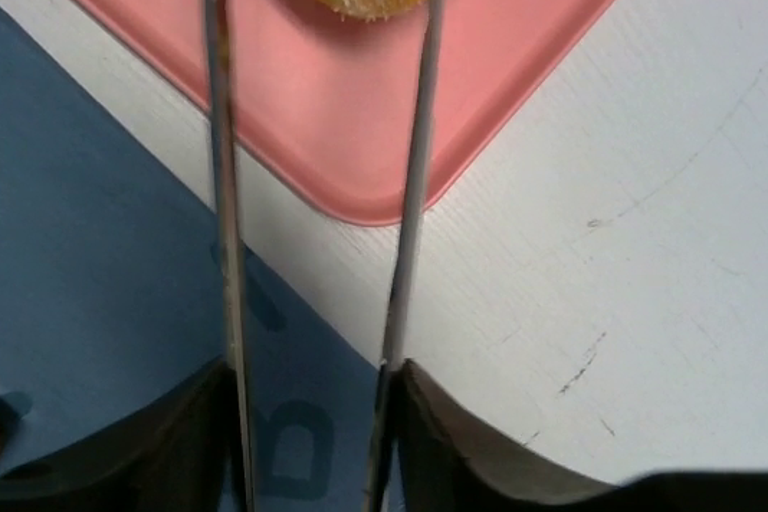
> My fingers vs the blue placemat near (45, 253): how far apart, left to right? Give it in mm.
That's 103 millimeters to the left.
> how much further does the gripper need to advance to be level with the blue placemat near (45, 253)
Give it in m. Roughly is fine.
About 0.06 meters.
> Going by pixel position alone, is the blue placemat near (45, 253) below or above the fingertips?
The blue placemat near (45, 253) appears above the fingertips in the photo.
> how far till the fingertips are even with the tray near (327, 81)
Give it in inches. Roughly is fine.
Estimated 4 inches.
